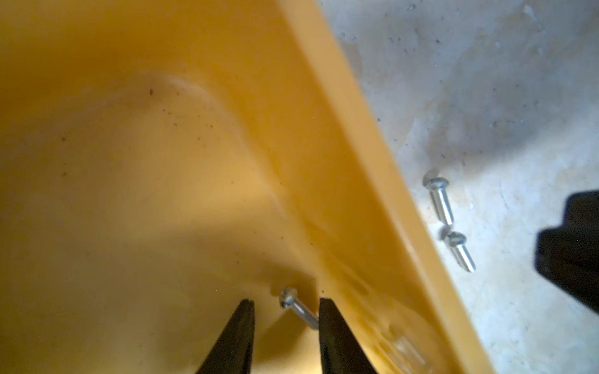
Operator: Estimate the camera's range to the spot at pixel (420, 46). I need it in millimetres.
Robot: 106mm.
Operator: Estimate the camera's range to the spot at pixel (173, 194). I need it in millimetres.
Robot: 86mm.
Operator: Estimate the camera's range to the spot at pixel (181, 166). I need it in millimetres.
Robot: 86mm.
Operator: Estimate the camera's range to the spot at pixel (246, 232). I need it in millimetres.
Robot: 91mm.
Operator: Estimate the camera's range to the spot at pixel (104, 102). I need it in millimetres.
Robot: 80mm.
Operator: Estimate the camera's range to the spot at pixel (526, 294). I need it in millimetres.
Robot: 124mm.
